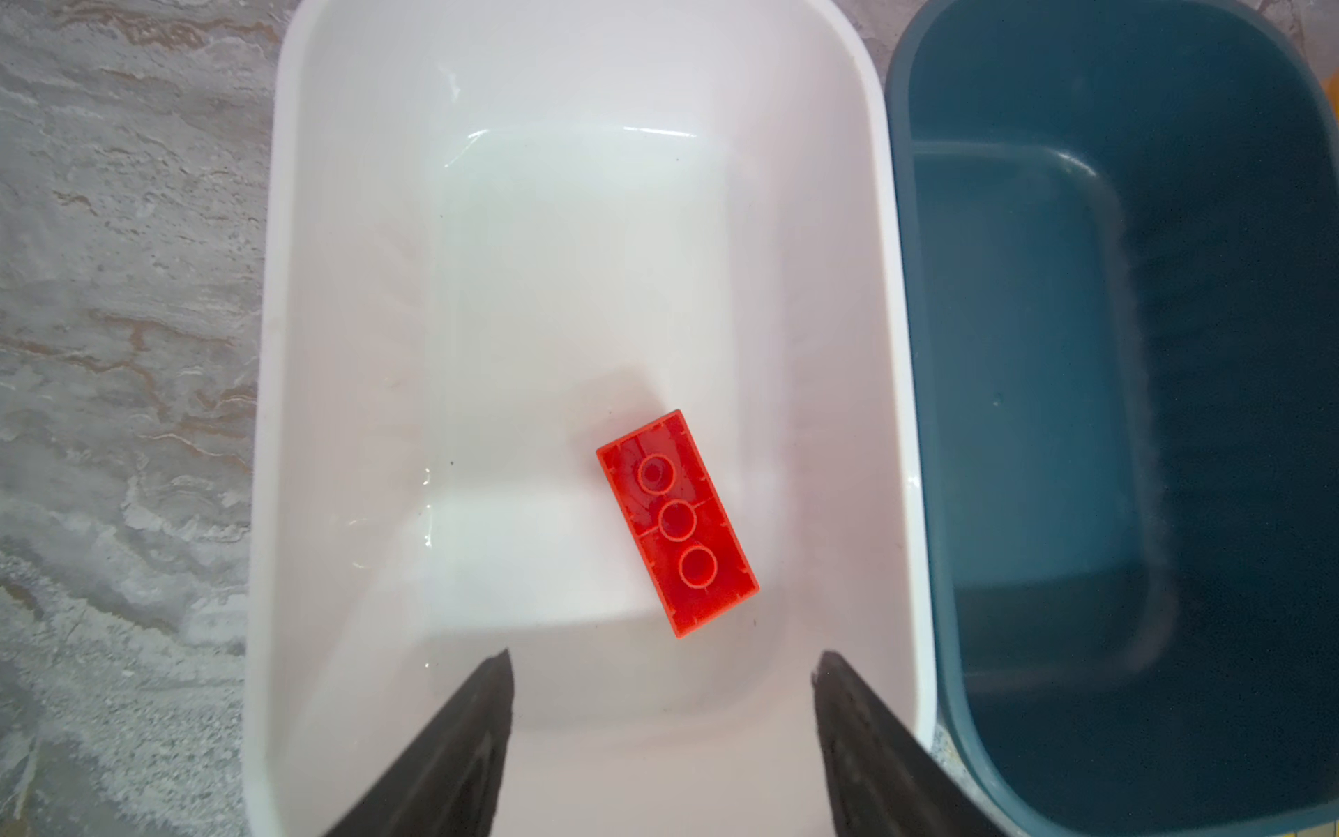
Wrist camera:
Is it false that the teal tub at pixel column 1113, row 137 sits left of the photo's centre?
Yes
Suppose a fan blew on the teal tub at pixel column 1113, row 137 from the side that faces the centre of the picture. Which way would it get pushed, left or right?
Right
